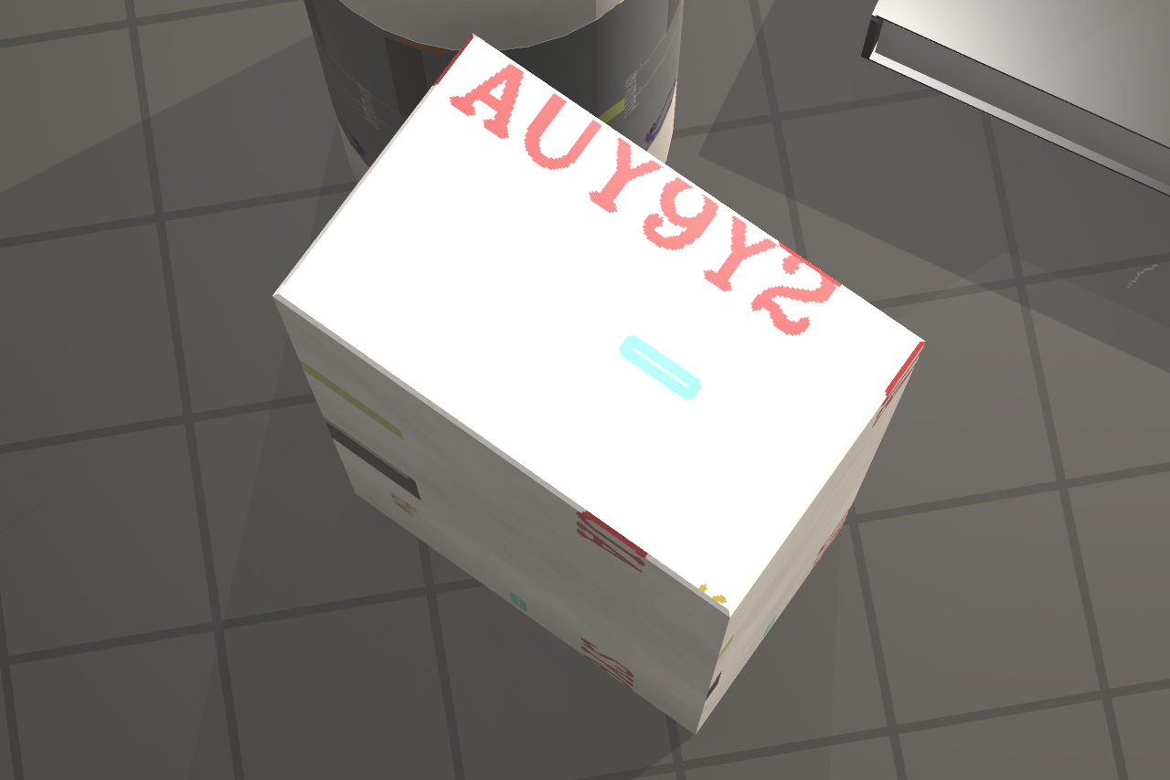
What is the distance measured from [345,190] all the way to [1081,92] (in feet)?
0.545

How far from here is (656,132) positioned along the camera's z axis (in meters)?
0.634

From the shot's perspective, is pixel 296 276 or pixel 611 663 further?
pixel 611 663

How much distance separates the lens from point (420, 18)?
0.512 metres

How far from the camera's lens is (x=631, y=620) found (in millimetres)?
554

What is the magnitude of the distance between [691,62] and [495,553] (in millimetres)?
145

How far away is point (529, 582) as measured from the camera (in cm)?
60.0

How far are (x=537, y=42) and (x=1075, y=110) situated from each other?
0.177 m

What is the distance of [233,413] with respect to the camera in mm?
664

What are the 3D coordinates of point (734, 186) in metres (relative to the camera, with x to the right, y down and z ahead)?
(0.034, -0.046, 0.675)

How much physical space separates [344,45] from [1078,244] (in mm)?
198

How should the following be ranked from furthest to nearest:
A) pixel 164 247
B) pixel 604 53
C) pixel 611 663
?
pixel 164 247
pixel 611 663
pixel 604 53

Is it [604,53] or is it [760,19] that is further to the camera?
[760,19]

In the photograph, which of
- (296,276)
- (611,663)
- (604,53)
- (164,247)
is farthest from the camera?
(164,247)

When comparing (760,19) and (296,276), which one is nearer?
(296,276)

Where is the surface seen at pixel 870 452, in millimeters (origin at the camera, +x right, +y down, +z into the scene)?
(53, 12, 557)

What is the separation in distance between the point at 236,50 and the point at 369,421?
0.545 ft

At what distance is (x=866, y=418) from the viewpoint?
48.4 centimetres

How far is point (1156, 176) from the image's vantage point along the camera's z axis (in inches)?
26.46

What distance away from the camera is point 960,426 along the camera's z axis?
66.3 cm

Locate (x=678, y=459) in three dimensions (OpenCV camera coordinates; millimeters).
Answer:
(15, 11, 483)

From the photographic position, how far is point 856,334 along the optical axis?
0.487 metres
